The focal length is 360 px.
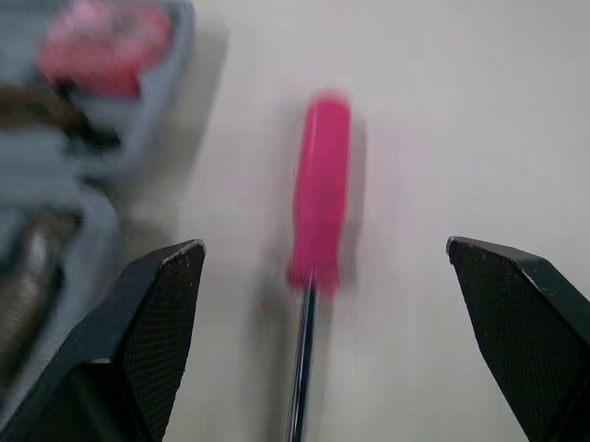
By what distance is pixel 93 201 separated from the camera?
0.425 ft

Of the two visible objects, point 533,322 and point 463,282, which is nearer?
point 533,322

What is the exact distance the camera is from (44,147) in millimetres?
143

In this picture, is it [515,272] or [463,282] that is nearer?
[515,272]

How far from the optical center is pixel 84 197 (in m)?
0.13

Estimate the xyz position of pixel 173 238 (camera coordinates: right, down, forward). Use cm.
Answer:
(-4.5, 0.6, 13.5)

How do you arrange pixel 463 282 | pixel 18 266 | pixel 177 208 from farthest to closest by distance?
1. pixel 177 208
2. pixel 18 266
3. pixel 463 282

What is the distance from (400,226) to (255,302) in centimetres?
6.5

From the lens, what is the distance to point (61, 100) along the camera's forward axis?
15.8cm

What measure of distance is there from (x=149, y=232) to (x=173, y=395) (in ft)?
0.24

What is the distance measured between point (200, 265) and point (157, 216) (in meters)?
0.05

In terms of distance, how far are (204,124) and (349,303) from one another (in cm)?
10.3

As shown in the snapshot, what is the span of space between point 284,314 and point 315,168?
0.06 m

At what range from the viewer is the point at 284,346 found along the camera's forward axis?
120mm

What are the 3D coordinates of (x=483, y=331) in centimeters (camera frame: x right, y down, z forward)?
(4.4, 2.6, 8.4)

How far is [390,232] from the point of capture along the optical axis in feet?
0.47

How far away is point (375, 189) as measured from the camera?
6.11 inches

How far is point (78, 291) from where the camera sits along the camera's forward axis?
113mm

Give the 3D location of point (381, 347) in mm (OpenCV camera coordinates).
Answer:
(29, 41, 119)

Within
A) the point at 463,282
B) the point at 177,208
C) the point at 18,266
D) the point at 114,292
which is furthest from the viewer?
the point at 177,208

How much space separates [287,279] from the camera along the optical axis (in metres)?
0.13

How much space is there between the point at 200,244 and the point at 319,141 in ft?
0.24
